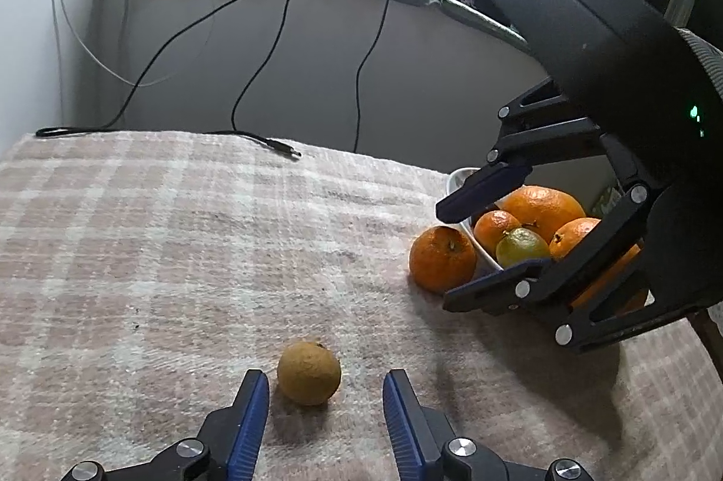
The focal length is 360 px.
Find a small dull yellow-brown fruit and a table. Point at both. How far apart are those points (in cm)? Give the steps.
Small dull yellow-brown fruit: pixel (308, 372), depth ≈ 13.2 cm
Table: pixel (98, 260), depth ≈ 15.7 cm
Gap across the image ≈ 11.7 cm
Depth gap = 15.7 - 13.2 = 2.5 cm
Total distance = √(gap across the image² + depth gap²) = √(11.7² + 2.5²) = 12.0 cm
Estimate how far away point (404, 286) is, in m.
0.207
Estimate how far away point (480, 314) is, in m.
0.211
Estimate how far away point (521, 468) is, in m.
0.070
